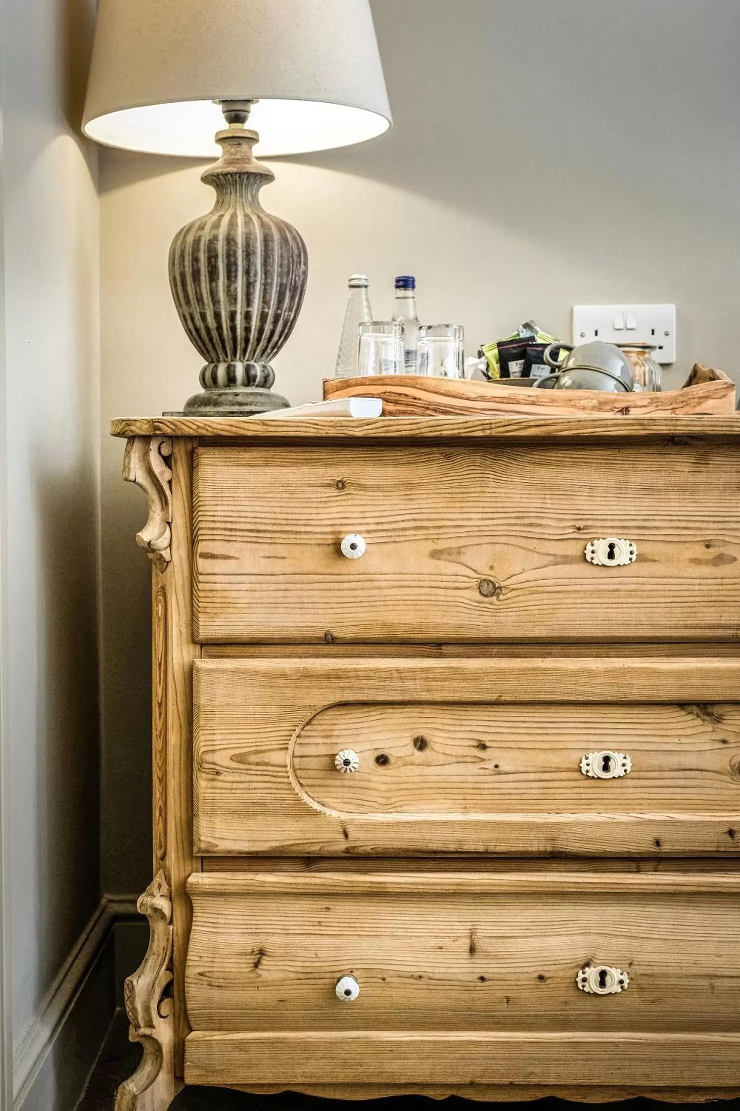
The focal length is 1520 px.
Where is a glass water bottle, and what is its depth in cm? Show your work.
Pixel: (352, 326)
Endpoints: (343, 377), (362, 274)
Size in pixels = sqrt((362 - 343)^2 + (377 - 274)^2) = 105 px
Actual size: about 14.2 cm
Distance from the camera = focal length * actual size / size in pixels = 1520 * 14.2 / 105 = 205.6 cm
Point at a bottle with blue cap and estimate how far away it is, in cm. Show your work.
Pixel: (407, 319)
Endpoints: (404, 274), (412, 373)
Size in pixels = sqrt((412 - 404)^2 + (373 - 274)^2) = 99 px
Actual size: about 13.5 cm
Distance from the camera = focal length * actual size / size in pixels = 1520 * 13.5 / 99 = 207.3 cm
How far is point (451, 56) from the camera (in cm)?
212.6
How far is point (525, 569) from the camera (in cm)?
170.0
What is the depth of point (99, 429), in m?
2.16
